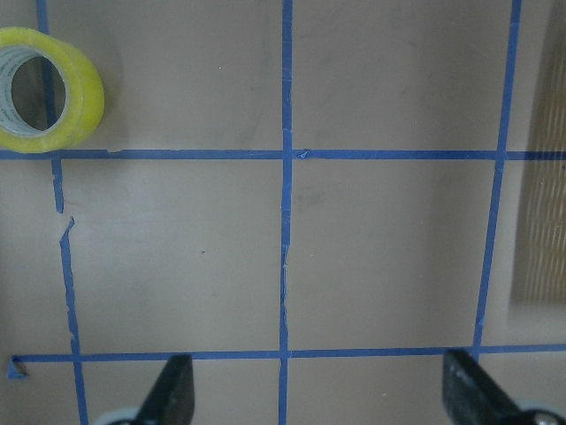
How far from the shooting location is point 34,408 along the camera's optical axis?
0.502 meters

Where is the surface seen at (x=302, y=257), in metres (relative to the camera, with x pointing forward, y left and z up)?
(0.477, -0.020, -0.052)

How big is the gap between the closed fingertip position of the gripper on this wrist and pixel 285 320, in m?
0.342

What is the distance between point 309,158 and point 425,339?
0.880ft

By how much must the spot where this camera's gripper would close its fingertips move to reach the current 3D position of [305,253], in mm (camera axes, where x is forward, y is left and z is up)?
(316, -12, 10)

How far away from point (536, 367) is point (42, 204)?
63.0 cm

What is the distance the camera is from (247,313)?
0.489m

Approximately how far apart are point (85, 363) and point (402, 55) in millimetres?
506

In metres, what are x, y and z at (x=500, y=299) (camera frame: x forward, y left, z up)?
(0.503, -0.263, -0.107)

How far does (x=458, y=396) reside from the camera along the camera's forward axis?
13.2cm

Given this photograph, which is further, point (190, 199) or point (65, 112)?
point (190, 199)

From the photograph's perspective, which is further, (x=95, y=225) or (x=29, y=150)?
(x=95, y=225)

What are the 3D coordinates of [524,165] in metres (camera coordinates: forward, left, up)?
(0.467, -0.273, 0.054)

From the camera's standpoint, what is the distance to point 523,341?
51.8 cm

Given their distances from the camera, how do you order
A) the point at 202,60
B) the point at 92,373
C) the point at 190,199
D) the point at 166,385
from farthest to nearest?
the point at 92,373 → the point at 190,199 → the point at 202,60 → the point at 166,385

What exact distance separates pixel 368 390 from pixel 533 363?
216 mm

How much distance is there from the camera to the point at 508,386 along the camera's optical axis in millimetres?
531

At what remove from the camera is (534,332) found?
51.6 centimetres

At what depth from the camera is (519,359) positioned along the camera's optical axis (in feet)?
1.717

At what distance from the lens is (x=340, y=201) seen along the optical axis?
0.465m

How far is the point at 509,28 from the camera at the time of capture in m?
0.432

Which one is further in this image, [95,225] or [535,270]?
[535,270]

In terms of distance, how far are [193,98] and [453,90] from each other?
27.8 cm

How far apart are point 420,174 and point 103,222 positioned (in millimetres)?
357

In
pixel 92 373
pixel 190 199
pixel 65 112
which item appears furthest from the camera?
pixel 92 373

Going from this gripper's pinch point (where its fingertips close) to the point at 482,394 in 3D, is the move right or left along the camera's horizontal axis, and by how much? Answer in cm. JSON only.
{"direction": "right", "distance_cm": 4.4}

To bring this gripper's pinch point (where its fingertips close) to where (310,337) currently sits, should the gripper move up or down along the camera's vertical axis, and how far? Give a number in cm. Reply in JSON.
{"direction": "down", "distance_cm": 9.5}
